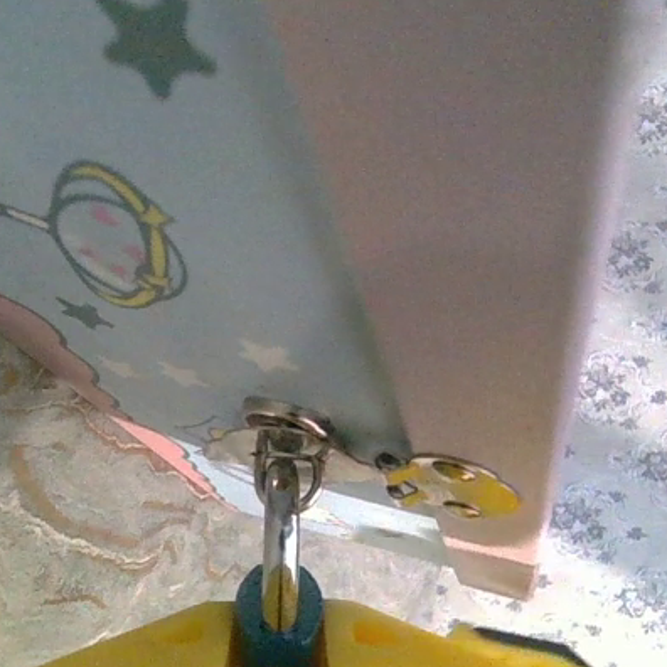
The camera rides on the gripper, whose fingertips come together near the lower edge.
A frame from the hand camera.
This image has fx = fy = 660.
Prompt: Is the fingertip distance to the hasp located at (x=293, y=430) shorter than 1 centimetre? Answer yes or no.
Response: no

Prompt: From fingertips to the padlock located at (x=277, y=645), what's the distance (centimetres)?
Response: approx. 2.0 centimetres

